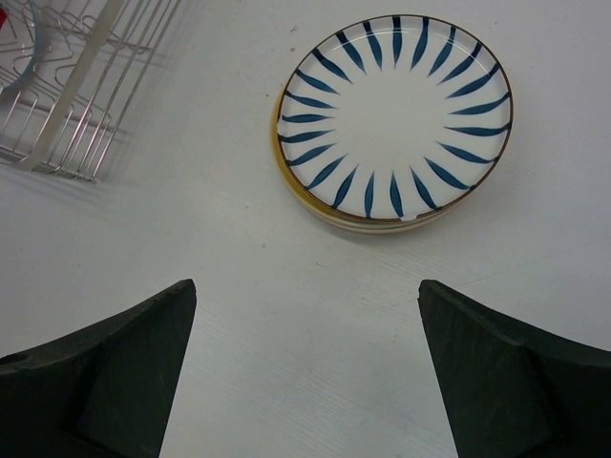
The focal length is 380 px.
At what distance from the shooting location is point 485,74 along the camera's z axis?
1.046 feet

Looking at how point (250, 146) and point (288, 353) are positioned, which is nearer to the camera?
point (288, 353)

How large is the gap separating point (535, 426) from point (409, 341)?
27.7 cm

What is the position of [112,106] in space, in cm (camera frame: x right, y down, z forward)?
(-25.0, -15.8, 46.9)

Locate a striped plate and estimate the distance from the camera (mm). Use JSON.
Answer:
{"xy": [393, 116], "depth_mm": 342}

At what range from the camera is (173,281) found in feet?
1.31

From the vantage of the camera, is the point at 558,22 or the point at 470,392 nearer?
the point at 470,392

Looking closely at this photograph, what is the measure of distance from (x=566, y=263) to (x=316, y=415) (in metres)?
0.26

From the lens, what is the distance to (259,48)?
44.4 centimetres

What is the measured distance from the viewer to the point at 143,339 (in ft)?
0.34

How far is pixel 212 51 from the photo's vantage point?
1.499 ft

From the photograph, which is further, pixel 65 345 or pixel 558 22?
pixel 558 22

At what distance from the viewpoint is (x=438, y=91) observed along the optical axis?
1.096ft

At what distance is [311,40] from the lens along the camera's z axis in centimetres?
43.1

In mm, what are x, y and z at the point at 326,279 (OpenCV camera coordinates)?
(15, 46, 367)

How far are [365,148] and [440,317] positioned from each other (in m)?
0.24

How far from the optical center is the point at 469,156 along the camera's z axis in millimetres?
310

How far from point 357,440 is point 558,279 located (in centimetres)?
22.7
